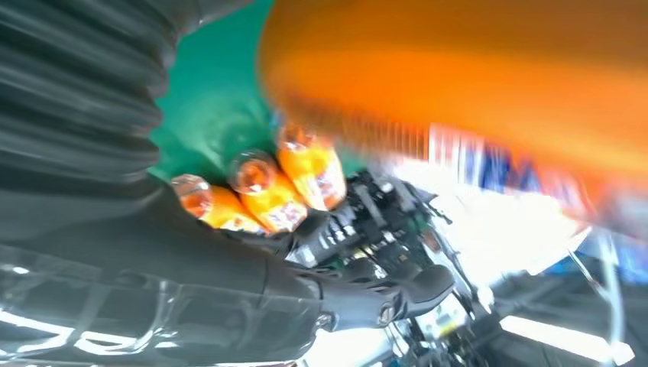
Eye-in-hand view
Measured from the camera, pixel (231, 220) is 47.8 centimetres away.
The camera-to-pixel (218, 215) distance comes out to 44.8 centimetres.
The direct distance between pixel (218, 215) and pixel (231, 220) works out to 3.3 centimetres.
